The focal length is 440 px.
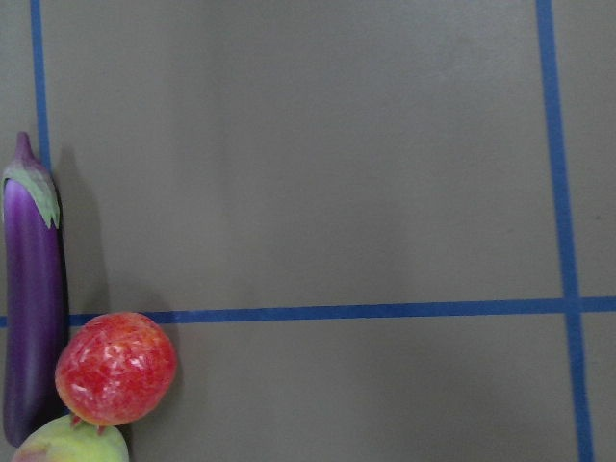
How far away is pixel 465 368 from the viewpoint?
0.961 feet

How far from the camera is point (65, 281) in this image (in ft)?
1.128

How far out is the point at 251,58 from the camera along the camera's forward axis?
1.049 feet

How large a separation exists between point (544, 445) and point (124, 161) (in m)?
0.352

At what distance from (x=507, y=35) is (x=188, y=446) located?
362 mm

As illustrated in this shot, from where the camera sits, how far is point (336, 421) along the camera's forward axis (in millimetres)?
307

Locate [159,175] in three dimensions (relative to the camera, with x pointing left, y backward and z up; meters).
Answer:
(0.111, -0.332, 0.040)

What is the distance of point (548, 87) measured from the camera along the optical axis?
284 millimetres

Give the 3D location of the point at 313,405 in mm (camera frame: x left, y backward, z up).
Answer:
(-4, -310, -123)

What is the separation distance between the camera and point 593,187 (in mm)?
279

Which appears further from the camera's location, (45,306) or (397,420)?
(45,306)

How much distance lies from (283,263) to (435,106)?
0.149 m

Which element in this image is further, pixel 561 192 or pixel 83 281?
pixel 83 281

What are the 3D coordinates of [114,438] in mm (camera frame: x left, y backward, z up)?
(133, -303, -143)

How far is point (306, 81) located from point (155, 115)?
0.117 m

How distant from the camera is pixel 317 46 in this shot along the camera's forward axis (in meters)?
0.312

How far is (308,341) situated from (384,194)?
11.5 cm

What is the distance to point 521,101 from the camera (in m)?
0.287

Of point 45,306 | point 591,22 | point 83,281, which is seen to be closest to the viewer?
point 591,22

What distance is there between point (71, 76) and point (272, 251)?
0.692ft

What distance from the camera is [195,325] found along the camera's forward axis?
12.83 inches

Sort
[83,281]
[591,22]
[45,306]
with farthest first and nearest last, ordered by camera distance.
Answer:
[83,281], [45,306], [591,22]

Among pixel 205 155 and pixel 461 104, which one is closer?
pixel 461 104
